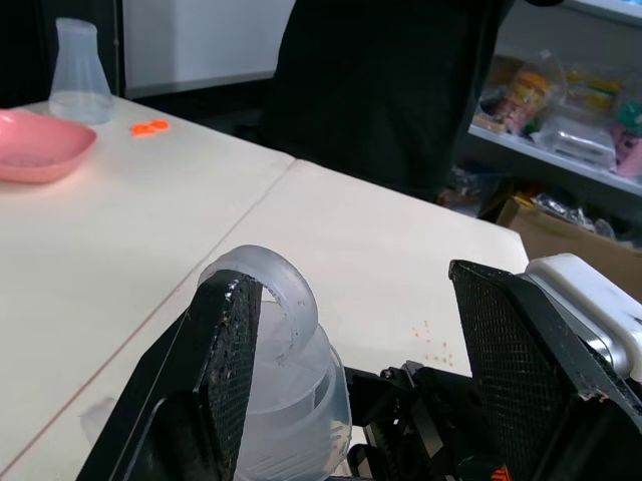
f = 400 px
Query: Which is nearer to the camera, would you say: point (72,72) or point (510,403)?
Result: point (510,403)
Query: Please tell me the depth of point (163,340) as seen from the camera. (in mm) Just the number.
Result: 69
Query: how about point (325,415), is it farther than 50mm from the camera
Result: yes
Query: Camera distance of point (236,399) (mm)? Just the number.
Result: 75
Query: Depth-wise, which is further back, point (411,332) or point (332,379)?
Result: point (411,332)
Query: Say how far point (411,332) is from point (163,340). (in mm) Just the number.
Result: 347
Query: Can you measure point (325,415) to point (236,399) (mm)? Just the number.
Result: 49
